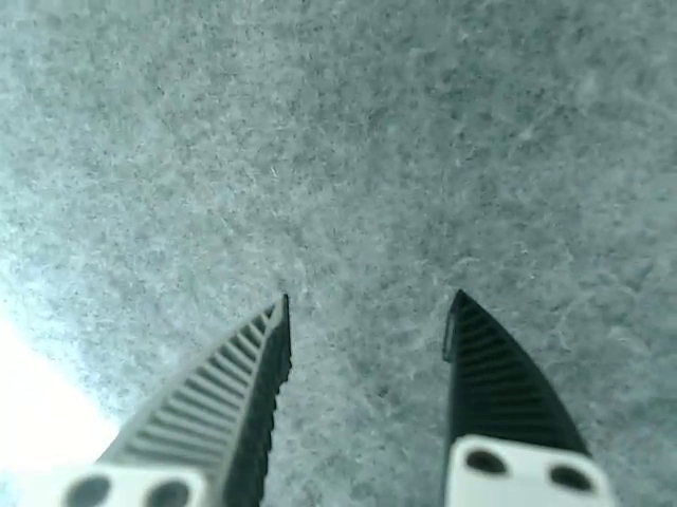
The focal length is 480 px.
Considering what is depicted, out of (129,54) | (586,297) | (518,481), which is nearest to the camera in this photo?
(518,481)

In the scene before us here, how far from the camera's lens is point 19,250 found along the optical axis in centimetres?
18.6

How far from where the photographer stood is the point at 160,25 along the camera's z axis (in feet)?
0.556

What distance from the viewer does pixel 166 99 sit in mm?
175

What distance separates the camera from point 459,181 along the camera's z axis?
0.185 metres

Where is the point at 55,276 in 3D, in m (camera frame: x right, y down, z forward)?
(-0.110, 0.008, 0.189)

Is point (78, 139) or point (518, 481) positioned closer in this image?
point (518, 481)

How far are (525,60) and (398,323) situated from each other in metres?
0.111

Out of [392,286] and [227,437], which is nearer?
[227,437]

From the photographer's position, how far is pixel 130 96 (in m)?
0.174

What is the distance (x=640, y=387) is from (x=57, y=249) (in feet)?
0.819

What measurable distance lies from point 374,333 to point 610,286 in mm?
99

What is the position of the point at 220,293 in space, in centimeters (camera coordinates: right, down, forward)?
(-4.7, 1.5, 19.2)

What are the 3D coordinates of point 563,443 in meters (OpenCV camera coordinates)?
(0.037, 0.031, 0.079)

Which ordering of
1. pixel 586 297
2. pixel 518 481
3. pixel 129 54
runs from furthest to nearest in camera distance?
pixel 586 297 > pixel 129 54 > pixel 518 481

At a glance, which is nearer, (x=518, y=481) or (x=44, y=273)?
(x=518, y=481)

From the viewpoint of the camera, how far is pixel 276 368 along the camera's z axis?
0.376ft

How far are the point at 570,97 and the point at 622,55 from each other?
0.024m

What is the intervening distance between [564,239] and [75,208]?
19.1 cm

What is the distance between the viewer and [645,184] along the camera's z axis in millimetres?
188

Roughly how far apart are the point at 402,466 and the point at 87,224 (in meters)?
0.167

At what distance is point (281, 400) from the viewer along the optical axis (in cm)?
20.4

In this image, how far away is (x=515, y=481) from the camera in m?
0.069
